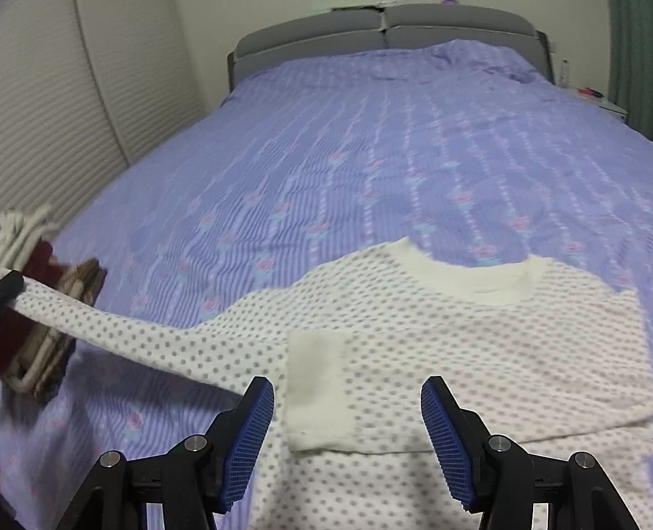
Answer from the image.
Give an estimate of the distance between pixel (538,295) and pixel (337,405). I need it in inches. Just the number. 6.9
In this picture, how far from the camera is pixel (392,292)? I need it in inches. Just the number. 9.2
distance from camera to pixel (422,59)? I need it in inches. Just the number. 43.5
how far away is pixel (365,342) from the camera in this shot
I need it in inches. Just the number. 8.2
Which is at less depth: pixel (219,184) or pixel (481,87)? pixel (219,184)
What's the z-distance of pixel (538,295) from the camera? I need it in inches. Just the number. 8.1
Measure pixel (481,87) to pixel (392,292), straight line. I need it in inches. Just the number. 33.0
